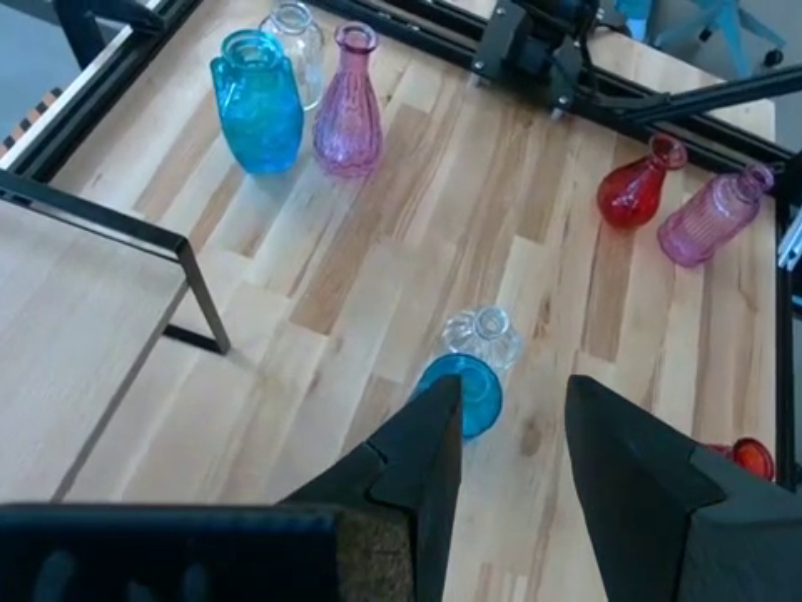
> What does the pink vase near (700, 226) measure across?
About 58 millimetres
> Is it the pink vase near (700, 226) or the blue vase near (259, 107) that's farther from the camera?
The pink vase
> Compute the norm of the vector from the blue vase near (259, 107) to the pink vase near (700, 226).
About 442 millimetres
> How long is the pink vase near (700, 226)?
About 129 millimetres
